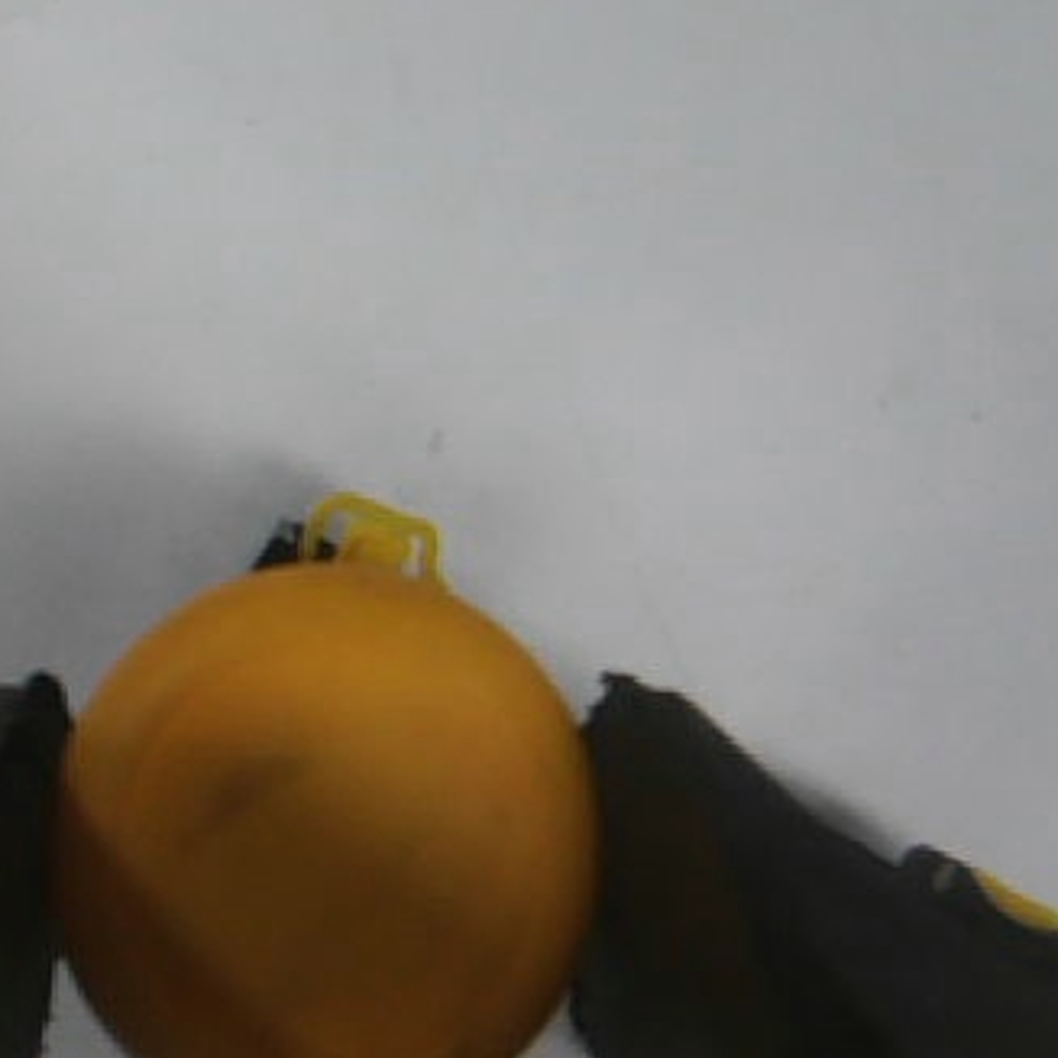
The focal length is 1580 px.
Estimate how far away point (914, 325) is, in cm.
19.6
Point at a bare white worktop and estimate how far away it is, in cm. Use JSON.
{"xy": [328, 121], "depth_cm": 18.8}
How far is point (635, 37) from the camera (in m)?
0.193
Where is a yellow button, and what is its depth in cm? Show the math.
Pixel: (328, 849)
Edges: (105, 1021), (552, 680)
Size in the image = √((552 - 105)² + (1021 - 680)²) = 562 px
Real size ≈ 4.1 cm
Depth = focal length · real size / size in the image = 1580 · 4.1 / 562 = 11.5 cm
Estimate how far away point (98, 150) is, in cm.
18.5
